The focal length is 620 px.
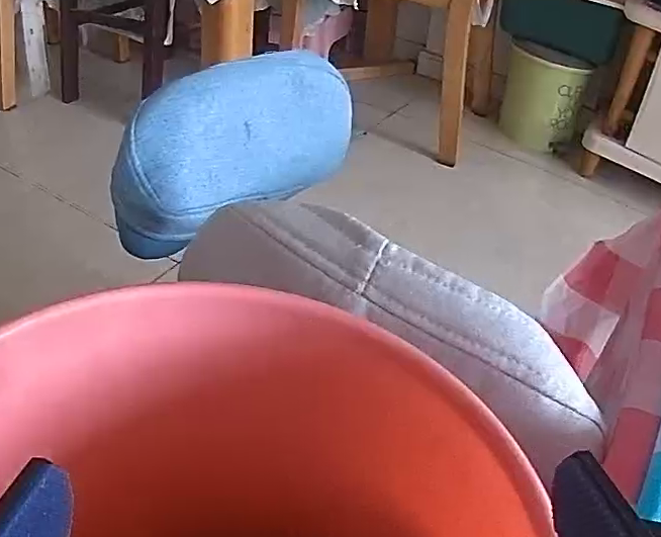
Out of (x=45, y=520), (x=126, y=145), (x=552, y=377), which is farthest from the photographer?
(x=126, y=145)

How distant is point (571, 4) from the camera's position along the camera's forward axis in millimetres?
1261

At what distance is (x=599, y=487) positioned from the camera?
0.306 ft

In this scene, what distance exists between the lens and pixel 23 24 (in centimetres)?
138.2

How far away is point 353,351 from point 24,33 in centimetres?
156.4

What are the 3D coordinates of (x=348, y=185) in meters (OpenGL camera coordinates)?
(0.036, 0.169, -1.264)

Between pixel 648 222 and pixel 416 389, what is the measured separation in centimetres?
35.3

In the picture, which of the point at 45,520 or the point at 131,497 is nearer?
the point at 45,520

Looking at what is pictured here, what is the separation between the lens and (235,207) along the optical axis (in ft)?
1.117

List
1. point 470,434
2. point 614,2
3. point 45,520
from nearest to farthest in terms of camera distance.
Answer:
1. point 45,520
2. point 470,434
3. point 614,2

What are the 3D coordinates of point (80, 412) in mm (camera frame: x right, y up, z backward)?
(-91, -52, -209)

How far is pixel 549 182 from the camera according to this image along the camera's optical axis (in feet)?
4.463

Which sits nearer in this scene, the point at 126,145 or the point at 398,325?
the point at 398,325

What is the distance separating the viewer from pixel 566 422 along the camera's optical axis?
25.2 cm

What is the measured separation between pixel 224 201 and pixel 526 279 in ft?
2.522

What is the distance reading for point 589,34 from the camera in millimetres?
1275

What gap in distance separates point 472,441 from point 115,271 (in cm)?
91.1

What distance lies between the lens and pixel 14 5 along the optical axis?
1.295 metres

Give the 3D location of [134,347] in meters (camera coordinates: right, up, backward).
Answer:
(-0.068, -0.027, -0.208)

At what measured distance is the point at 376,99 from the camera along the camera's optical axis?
5.290ft

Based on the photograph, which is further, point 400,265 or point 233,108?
point 233,108

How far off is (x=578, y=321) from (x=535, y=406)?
297 millimetres

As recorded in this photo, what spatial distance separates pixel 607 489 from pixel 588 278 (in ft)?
1.558
